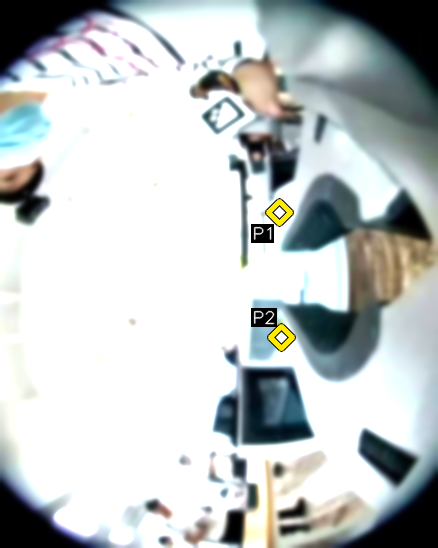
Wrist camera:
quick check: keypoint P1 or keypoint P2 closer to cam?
keypoint P2

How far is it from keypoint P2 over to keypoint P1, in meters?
0.8

